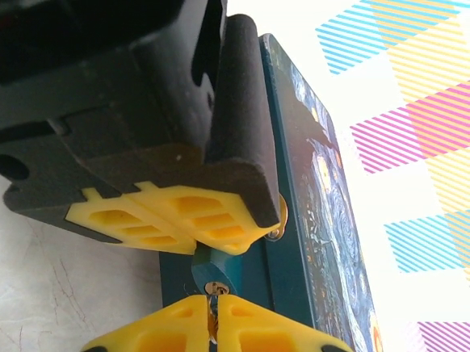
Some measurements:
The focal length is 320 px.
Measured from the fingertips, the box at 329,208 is 10.4 centimeters away.
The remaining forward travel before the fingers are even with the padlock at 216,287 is 1.2 centimeters.
